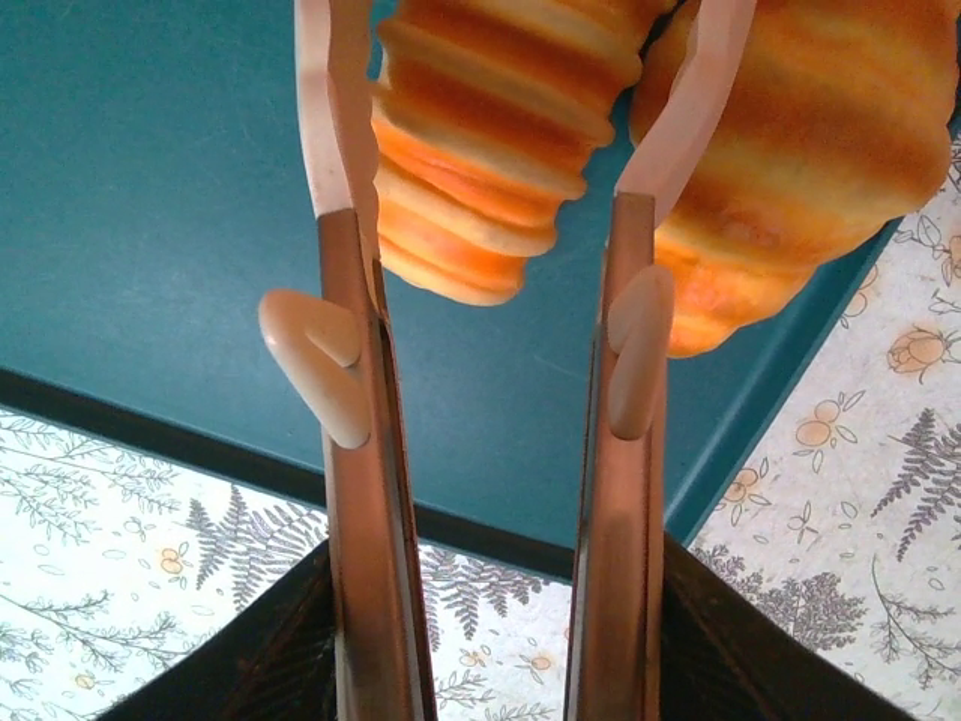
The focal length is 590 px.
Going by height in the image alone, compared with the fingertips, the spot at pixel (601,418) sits higher.
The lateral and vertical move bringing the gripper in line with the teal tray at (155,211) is 11 centimetres to the left and 3 centimetres up.
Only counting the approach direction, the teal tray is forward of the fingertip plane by 12 centimetres.
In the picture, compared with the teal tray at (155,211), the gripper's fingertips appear lower.
